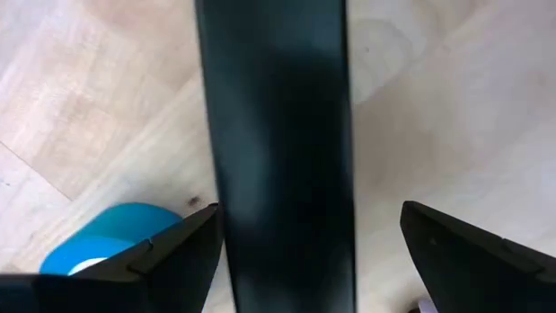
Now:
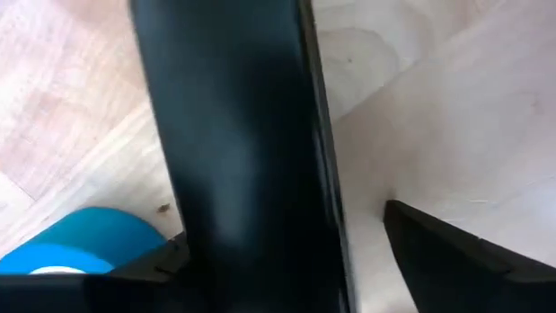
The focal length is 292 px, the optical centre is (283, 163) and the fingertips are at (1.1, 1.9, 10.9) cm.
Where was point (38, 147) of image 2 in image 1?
[73, 148]
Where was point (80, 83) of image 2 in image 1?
[112, 85]
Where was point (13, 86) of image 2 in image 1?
[50, 92]
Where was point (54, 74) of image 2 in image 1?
[88, 78]
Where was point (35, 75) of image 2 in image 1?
[70, 80]
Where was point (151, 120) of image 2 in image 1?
[189, 115]
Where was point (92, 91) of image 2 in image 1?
[123, 91]
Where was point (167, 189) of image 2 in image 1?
[199, 181]
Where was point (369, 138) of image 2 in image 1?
[385, 121]
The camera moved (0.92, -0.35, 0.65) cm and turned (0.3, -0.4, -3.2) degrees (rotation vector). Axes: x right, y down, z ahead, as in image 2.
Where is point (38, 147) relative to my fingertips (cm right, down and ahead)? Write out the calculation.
In image 1: (73, 148)
Lens distortion: small
With the camera's turn undone = (73, 148) rotated by (-0.3, 0.4, 3.2) degrees = (77, 138)
Disparity in x = 77 - 38 = 39 px
Pixels from centre = 77 - 283 = -206 px
Depth = (focal length · move right - pixels from centre · move ahead) / disparity = (292 · 0.92 - (-206) · 0.65) / 39 = (268.64 - (-133.9)) / 39 = 402.54 / 39 = 10.3 cm
Right of the camera = (x - centre x) · depth / focal length = (38 - 283) · 10.3 / 292 = -8.6 cm
Down from the camera = (y - centre y) · depth / focal length = (147 - 163) · 10.3 / 292 = -0.6 cm
From the fingertips = (right, down, depth) - fingertips = (-8.6, -0.6, 10.3) - (1.1, 1.9, 10.9) = (-9.7, -2.5, -0.6) cm
If I closed now, would that point be between the fingertips? no
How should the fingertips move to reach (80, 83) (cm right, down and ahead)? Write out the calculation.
In image 1: (112, 85)
Lens distortion: small
With the camera's turn undone = (112, 85) rotated by (-0.3, 0.4, 3.2) degrees = (120, 78)
Disparity in x = 120 - 80 = 40 px
Pixels from centre = 120 - 283 = -163 px
Depth = (focal length · move right - pixels from centre · move ahead) / disparity = (292 · 0.92 - (-163) · 0.65) / 40 = (268.64 - (-105.95)) / 40 = 374.59 / 40 = 9.4 cm
Right of the camera = (x - centre x) · depth / focal length = (80 - 283) · 9.4 / 292 = -6.5 cm
Down from the camera = (y - centre y) · depth / focal length = (83 - 163) · 9.4 / 292 = -2.6 cm
From the fingertips = (right, down, depth) - fingertips = (-6.5, -2.6, 9.4) - (1.1, 1.9, 10.9) = (-7.6, -4.5, -1.5) cm
If I closed now, would that point be between the fingertips? no
